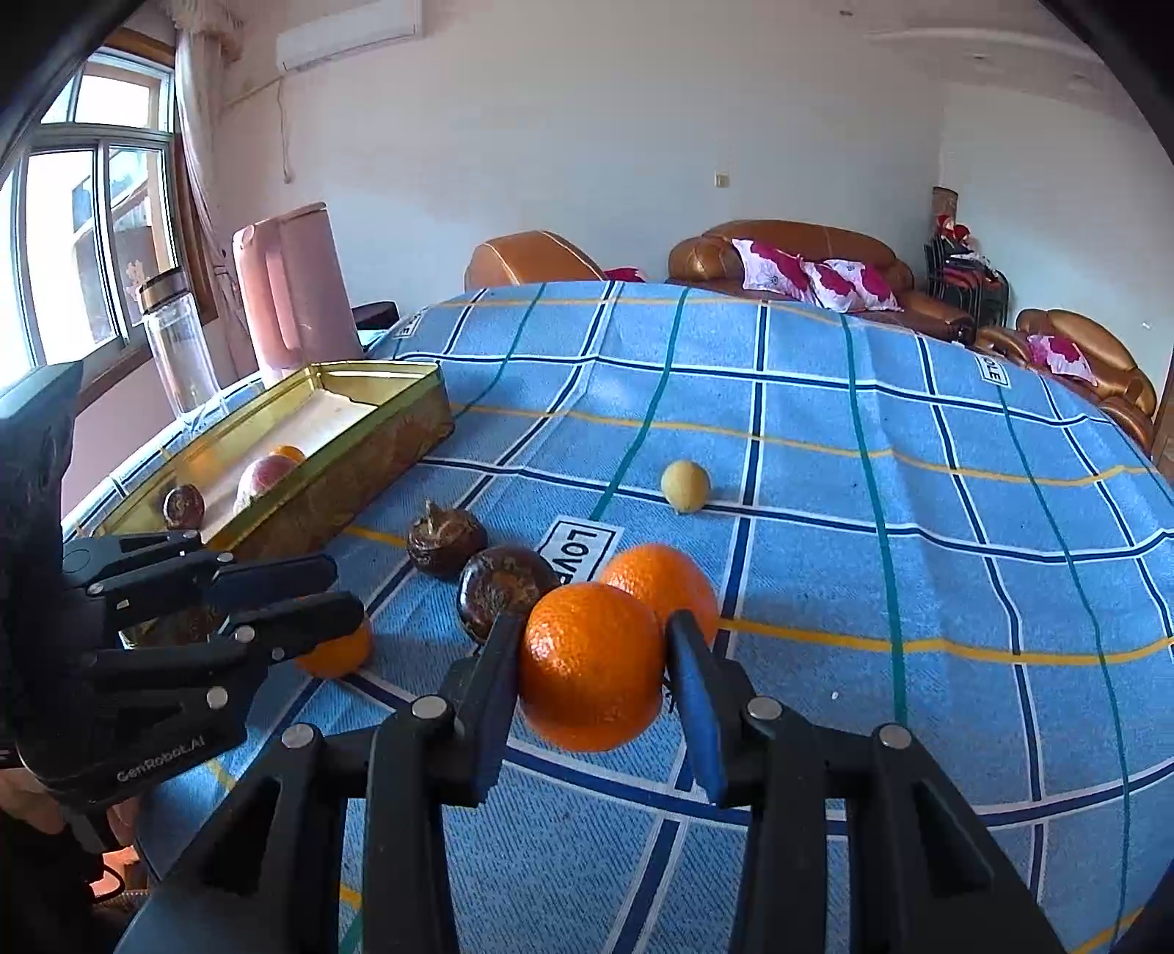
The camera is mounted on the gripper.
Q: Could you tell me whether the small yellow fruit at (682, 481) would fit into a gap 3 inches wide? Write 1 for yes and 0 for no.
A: 1
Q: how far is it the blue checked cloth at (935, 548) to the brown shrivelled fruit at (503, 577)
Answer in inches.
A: I'd say 8.7 inches.
